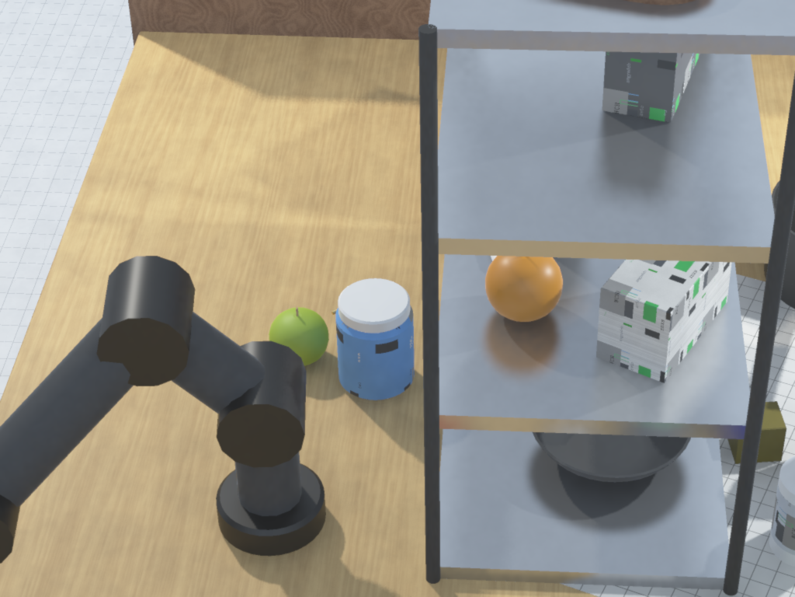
The span of the jar at (375, 339) from edge to edge is 0.08 meters.
From one end to the other, the jar at (375, 339) is roughly 0.12 meters.
Depth comparison of the box at (658, 312) and the jar at (375, 339): the farther is the jar.
